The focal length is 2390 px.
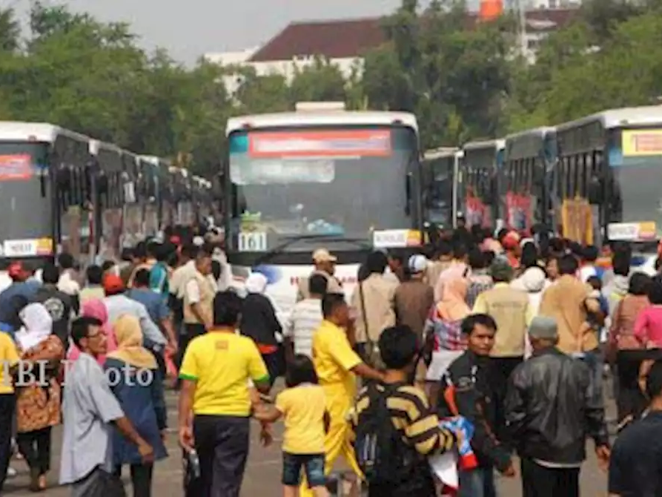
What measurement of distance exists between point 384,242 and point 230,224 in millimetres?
1821

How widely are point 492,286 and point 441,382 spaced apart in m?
4.61

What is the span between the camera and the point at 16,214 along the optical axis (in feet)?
93.8

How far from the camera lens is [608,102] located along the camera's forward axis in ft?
236

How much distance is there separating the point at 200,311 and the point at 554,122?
54950 mm

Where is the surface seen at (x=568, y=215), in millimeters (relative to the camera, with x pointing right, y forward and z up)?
(3371, 33894, 467)

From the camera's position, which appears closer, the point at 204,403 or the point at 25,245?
the point at 204,403

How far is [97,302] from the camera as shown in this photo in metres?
17.9

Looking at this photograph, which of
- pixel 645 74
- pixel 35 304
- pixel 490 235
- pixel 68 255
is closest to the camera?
pixel 35 304

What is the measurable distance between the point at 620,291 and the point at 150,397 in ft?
22.9

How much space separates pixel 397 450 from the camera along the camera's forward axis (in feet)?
38.0

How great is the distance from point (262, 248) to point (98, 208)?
30.4 ft

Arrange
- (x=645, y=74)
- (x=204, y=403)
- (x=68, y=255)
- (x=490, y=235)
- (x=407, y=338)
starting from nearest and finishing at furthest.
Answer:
(x=407, y=338)
(x=204, y=403)
(x=68, y=255)
(x=490, y=235)
(x=645, y=74)

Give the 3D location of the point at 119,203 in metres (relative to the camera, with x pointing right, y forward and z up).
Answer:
(-3.99, 45.26, 0.85)

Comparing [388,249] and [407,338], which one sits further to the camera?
[388,249]

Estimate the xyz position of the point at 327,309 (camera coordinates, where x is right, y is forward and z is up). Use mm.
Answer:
(-24, 15360, -392)

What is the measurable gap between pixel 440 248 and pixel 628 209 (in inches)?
181

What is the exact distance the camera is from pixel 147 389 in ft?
49.9

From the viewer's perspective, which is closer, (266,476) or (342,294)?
(342,294)

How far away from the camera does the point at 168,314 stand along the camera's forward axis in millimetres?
22271

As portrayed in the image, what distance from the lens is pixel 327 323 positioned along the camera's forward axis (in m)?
15.4

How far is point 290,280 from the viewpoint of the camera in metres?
27.6

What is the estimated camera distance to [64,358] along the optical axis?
740 inches
